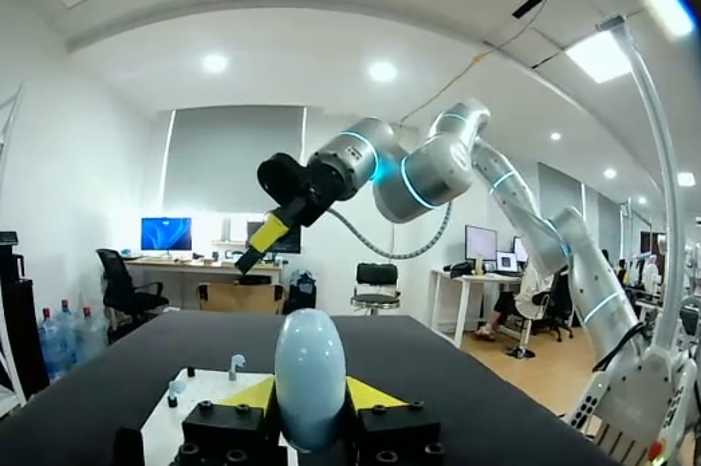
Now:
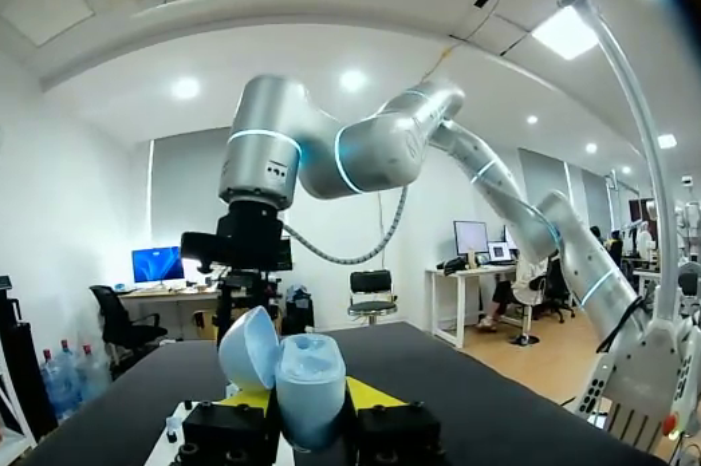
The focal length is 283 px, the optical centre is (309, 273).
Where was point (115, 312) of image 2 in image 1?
[119, 277]
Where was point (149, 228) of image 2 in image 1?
[161, 197]
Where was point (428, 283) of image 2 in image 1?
[432, 283]
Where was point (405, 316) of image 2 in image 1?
[407, 312]
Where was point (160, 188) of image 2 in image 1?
[177, 158]
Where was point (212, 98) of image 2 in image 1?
[240, 75]
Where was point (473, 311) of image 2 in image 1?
[474, 317]
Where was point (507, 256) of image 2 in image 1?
[514, 267]
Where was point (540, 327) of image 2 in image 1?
[538, 342]
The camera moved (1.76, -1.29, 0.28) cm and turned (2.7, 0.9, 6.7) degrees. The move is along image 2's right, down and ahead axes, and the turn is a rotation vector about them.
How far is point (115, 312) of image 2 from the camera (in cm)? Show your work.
Match in image 1: (119, 277)
Lens distortion: too large to triangulate
Depth by eye: about 179.5 cm
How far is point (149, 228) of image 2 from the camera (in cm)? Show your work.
Match in image 1: (161, 197)
Lens distortion: too large to triangulate
Depth by eye: about 276.3 cm
